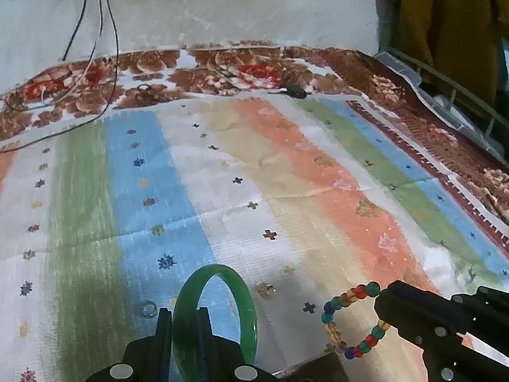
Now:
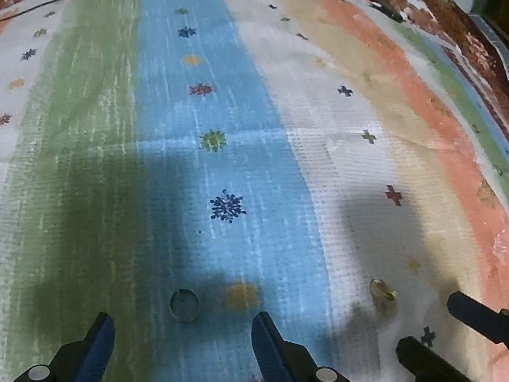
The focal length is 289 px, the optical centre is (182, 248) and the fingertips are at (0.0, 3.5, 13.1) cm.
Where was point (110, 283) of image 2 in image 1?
[111, 306]
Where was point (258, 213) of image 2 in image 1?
[182, 261]
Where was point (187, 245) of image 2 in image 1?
[148, 283]
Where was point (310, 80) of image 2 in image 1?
[216, 180]
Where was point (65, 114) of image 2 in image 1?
[73, 223]
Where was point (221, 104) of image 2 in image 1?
[161, 208]
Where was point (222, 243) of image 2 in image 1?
[166, 279]
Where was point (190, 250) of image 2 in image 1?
[149, 285]
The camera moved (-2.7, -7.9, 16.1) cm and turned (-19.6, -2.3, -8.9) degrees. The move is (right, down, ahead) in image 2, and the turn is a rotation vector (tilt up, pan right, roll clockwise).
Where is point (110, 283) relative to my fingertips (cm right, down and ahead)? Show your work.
Same point in image 1: (111, 306)
Lens distortion: small
With the camera's turn undone = (111, 306) rotated by (19.6, 2.3, 8.9) degrees = (123, 196)
Disparity in y = 196 - 283 = -87 px
Pixels from centre = 196 - 248 = -52 px
Depth = (focal length * move down - pixels from centre * move ahead) / disparity = (289 * (-7.9) - (-52) * 16.1) / (-87) = (-2283.1 - (-837.2)) / (-87) = -1445.9 / (-87) = 16.6 cm
Right of the camera ~ -4.3 cm
Down from the camera ~ 2.1 cm
From the fingertips = (right, down, depth) - fingertips = (-4.3, 2.1, 16.6) - (0.0, 3.5, 13.1) = (-4.3, -1.4, 3.5) cm
Would closing now pinch that exact spot? no
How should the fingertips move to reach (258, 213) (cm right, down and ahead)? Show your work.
Same point in image 1: (182, 261)
Lens distortion: small
With the camera's turn undone = (182, 261) rotated by (19.6, 2.3, 8.9) degrees = (200, 161)
Disparity in x = 200 - 258 = -58 px
Pixels from centre = 200 - 182 = 18 px
Depth = (focal length * move right - pixels from centre * move ahead) / disparity = (289 * (-2.7) - 18 * 16.1) / (-58) = (-780.3 - 289.8) / (-58) = -1070.1 / (-58) = 18.4 cm
Right of the camera ~ 5.0 cm
Down from the camera ~ -2.3 cm
From the fingertips = (right, down, depth) - fingertips = (5.0, -2.3, 18.4) - (0.0, 3.5, 13.1) = (5.0, -5.8, 5.3) cm
Would closing now pinch that exact spot? no
